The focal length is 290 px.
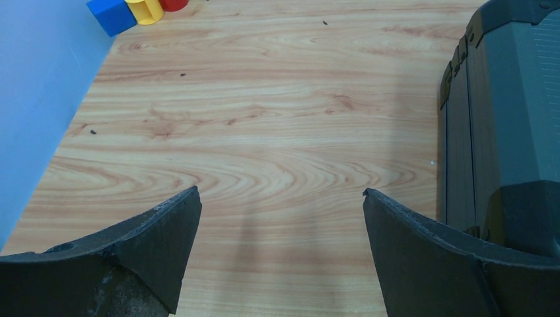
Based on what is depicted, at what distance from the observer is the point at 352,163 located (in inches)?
9.79

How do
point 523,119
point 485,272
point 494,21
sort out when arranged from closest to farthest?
1. point 485,272
2. point 523,119
3. point 494,21

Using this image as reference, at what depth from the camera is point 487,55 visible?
17.8 centimetres

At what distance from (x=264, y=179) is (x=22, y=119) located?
25.4 cm

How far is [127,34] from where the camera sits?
37.0 centimetres

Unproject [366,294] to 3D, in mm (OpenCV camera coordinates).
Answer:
(57, 93, 198)

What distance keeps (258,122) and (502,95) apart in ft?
0.63

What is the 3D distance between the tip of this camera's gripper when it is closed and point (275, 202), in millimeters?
90

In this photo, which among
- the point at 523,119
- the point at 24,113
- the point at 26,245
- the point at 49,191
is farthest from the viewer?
the point at 24,113

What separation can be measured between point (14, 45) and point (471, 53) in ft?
1.33

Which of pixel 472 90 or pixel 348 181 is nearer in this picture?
pixel 472 90

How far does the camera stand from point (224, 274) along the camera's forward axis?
0.698 feet

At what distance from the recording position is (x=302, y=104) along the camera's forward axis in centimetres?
28.6

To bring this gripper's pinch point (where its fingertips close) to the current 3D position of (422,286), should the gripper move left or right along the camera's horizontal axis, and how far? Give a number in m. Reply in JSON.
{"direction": "right", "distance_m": 0.044}

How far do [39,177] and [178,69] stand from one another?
0.597 ft

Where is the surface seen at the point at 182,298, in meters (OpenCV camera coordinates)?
(-0.075, 0.100, 0.207)

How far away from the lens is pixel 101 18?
35.0 cm

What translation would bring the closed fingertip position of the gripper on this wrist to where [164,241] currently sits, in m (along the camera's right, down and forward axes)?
(-0.042, 0.012, -0.047)

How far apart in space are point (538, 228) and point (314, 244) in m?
0.14

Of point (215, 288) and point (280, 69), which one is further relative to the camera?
point (280, 69)

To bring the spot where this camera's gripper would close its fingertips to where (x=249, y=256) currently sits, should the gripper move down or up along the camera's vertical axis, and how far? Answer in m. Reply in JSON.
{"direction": "down", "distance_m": 0.055}

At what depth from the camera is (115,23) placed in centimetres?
36.1

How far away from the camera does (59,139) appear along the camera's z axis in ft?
1.03

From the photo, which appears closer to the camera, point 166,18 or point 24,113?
point 24,113

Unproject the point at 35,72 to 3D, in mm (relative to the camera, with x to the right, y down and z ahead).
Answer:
(-260, -92, 295)

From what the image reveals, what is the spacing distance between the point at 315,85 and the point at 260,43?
94mm

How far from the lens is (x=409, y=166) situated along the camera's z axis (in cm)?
24.2
